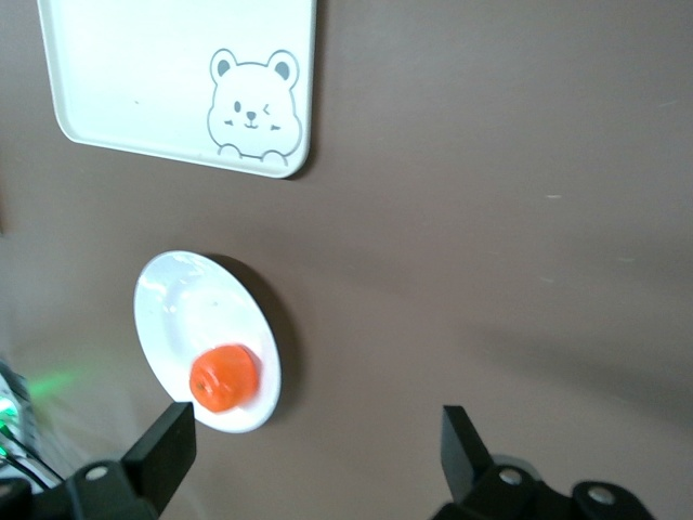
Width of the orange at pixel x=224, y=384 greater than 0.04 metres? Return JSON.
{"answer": true}

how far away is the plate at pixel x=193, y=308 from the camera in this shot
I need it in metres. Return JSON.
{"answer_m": 0.498}

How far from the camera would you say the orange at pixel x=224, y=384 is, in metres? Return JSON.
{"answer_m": 0.438}

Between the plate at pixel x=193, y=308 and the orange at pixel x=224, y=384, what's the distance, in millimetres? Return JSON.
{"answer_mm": 109}

